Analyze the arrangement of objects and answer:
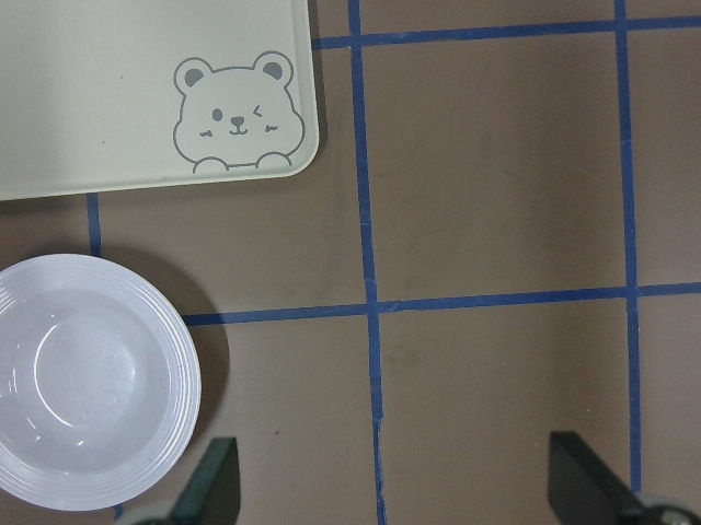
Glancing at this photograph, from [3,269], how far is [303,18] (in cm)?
35.4

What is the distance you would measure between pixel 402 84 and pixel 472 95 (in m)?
0.063

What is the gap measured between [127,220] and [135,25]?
0.172 metres

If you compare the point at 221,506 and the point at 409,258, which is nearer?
the point at 221,506

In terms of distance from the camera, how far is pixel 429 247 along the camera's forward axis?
464mm

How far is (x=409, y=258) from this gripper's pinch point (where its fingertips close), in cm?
31.2

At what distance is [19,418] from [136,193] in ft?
0.744

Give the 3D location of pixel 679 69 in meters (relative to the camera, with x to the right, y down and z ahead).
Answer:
(0.294, -0.174, 0.455)

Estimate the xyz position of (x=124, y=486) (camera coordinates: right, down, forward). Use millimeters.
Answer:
(-202, 198, 450)

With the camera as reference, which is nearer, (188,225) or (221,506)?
(221,506)

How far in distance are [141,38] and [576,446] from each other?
46.8cm

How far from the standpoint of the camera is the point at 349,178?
0.459m

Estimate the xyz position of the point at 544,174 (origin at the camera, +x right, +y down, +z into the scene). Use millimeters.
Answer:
(174, -80, 461)

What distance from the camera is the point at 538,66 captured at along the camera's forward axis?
1.492 ft

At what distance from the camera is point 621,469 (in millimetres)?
477

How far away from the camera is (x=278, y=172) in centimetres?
45.6

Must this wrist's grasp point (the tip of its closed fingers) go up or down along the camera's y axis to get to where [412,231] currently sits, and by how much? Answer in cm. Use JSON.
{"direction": "up", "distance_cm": 8.6}

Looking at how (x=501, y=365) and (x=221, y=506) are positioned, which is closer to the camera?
(x=221, y=506)

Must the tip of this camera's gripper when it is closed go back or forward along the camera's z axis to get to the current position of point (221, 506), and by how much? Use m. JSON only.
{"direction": "back", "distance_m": 0.033}

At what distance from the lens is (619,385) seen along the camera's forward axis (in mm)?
473

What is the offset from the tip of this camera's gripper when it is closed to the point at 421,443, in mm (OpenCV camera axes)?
(52, 111, 314)

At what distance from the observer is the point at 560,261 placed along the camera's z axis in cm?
46.5

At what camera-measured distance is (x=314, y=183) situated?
1.506 feet

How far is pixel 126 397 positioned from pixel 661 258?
505 millimetres

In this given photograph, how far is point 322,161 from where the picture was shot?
458 mm
